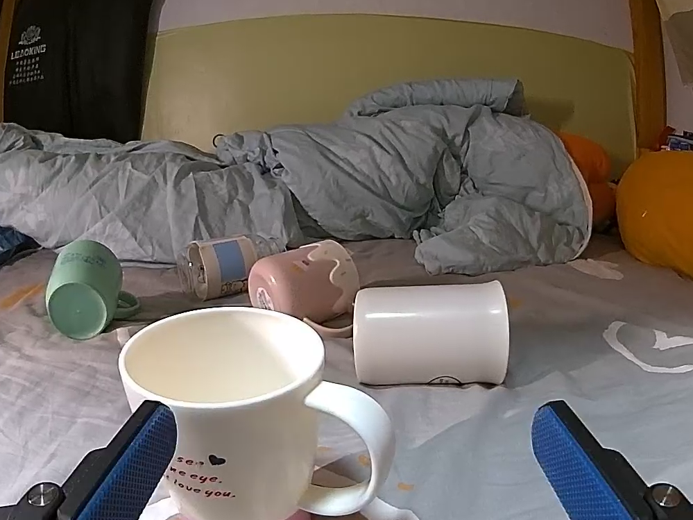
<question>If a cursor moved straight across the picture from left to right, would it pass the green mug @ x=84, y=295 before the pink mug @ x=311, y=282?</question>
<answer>yes</answer>
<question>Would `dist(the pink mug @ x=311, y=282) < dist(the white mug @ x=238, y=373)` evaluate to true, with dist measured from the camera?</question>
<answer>no</answer>
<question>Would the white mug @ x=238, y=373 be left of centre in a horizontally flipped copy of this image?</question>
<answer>no</answer>
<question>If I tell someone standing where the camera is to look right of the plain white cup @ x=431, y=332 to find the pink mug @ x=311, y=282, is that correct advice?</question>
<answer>no</answer>
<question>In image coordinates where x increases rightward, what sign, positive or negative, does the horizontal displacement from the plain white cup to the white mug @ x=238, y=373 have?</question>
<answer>negative</answer>
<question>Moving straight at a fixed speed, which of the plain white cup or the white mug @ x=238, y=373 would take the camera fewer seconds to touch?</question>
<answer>the white mug</answer>
